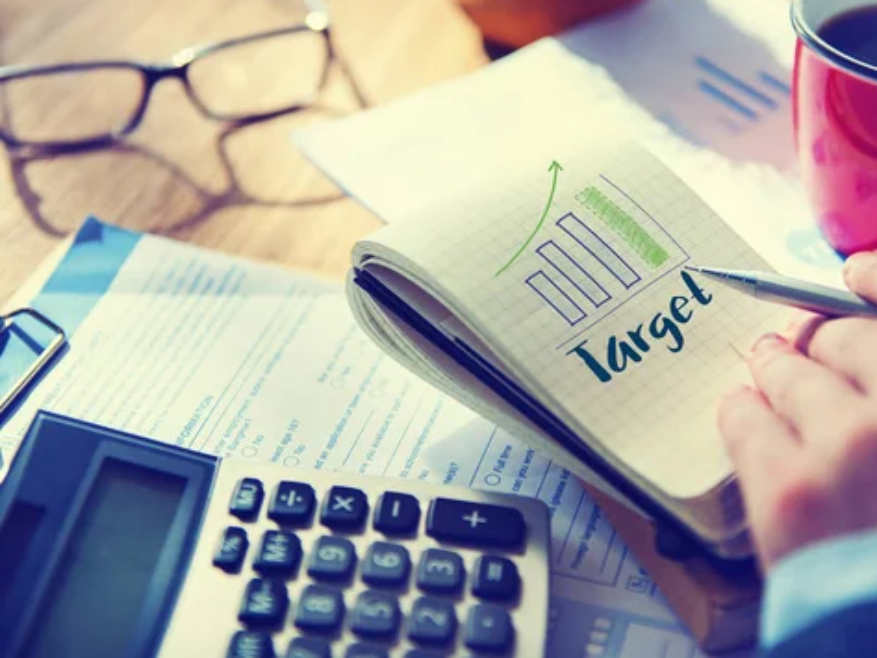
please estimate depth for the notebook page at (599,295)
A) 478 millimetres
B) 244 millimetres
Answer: A) 478 millimetres
